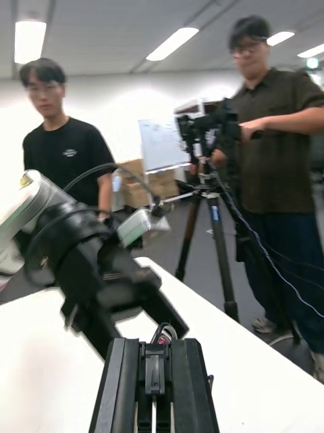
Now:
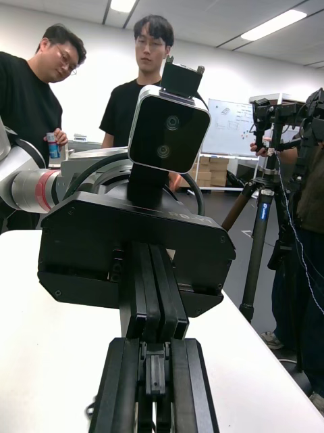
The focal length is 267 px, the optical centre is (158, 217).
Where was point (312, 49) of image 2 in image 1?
[212, 55]
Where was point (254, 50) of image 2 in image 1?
[163, 67]
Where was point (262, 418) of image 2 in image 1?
[268, 404]
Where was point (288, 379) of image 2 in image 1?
[280, 358]
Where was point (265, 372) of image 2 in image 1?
[260, 360]
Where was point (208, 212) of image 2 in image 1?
[172, 224]
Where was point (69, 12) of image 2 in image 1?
out of view
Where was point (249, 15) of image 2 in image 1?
[149, 40]
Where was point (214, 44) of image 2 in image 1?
[127, 71]
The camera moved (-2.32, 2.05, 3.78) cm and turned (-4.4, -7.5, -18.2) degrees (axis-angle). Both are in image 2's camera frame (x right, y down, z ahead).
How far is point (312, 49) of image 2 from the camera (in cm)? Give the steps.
Same point in image 1: (212, 55)
Lens distortion: small
With the camera's turn undone = (212, 55) rotated by (4.4, 7.5, 18.2) degrees = (310, 51)
Shift in x = 310 - 312 = -2 px, too small to triangulate
Estimated depth ≈ 476.3 cm
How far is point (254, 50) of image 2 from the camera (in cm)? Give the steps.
Same point in image 1: (163, 67)
Lens distortion: small
With the camera's turn undone = (163, 67) rotated by (4.4, 7.5, 18.2) degrees = (252, 51)
Shift in x = 252 - 254 = -2 px, too small to triangulate
Estimated depth ≈ 499.8 cm
